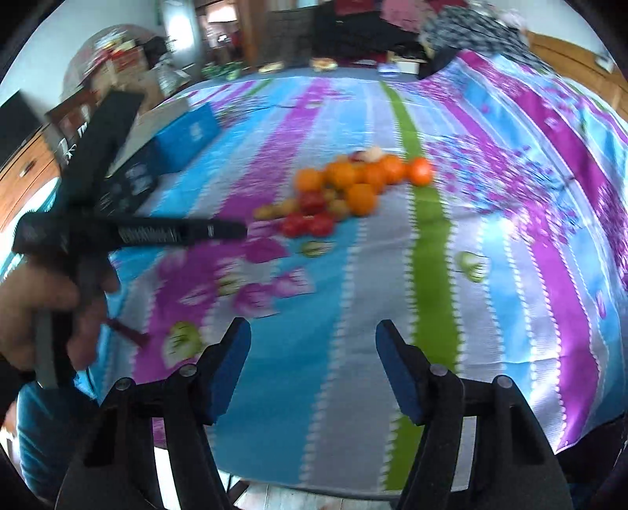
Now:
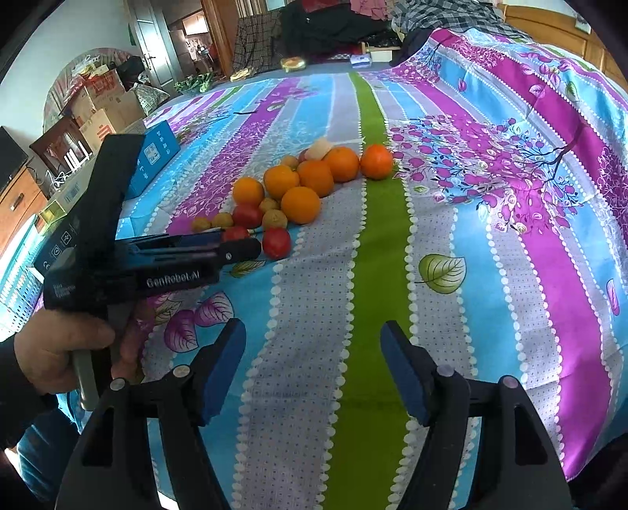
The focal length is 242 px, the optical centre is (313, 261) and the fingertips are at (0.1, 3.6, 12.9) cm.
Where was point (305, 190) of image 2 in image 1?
[367, 187]
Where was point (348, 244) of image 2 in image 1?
[405, 235]
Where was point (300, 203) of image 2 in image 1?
[362, 197]
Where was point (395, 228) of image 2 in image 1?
[437, 228]
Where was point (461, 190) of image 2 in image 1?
[486, 204]
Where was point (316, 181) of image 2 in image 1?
[373, 181]
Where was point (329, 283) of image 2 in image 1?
[391, 266]
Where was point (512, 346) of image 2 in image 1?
[523, 326]
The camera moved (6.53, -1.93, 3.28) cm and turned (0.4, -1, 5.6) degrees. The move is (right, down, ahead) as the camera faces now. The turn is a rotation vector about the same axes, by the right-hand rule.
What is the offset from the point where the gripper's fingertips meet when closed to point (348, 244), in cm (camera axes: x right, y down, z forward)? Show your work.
Same point in image 1: (405, 235)
Lens distortion: too large to triangulate
Estimated depth ≈ 18.8 cm
Right of the camera = (x - centre x) × depth / focal length = (348 - 313) × 18.8 / 242 = 2.7 cm
Down from the camera = (y - centre y) × depth / focal length = (244 - 261) × 18.8 / 242 = -1.3 cm
From the fingertips = (right, down, depth) - fingertips = (2.7, -1.3, 18.8) - (0.1, 3.6, 12.9) = (2.6, -4.9, 5.9) cm
Between the fingers? no
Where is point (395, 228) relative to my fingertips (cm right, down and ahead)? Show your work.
Same point in image 1: (437, 228)
Lens distortion: too large to triangulate
Estimated depth ≈ 19.2 cm
Right of the camera ≈ 6.9 cm
Down from the camera ≈ -2.7 cm
From the fingertips = (right, down, depth) - fingertips = (6.9, -2.7, 19.2) - (0.1, 3.6, 12.9) = (6.8, -6.3, 6.3) cm
Between the fingers? no
